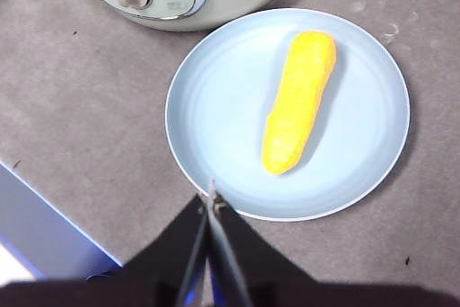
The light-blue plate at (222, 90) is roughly 199 millimetres across.
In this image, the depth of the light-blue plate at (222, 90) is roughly 376 millimetres.
